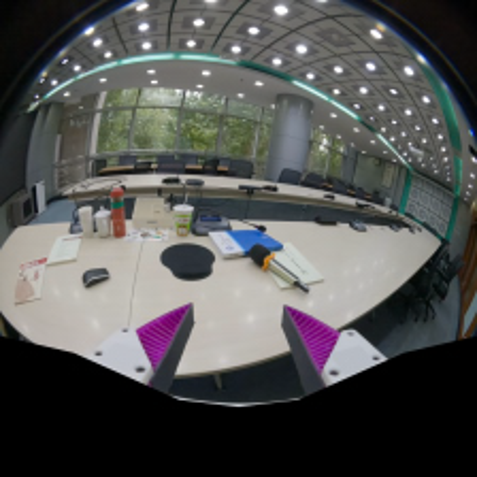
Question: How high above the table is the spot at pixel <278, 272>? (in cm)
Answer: 2.3cm

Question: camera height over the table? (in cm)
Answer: 39.5cm

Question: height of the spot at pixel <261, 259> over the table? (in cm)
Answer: 4.5cm

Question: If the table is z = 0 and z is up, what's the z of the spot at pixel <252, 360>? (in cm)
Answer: 0.0cm

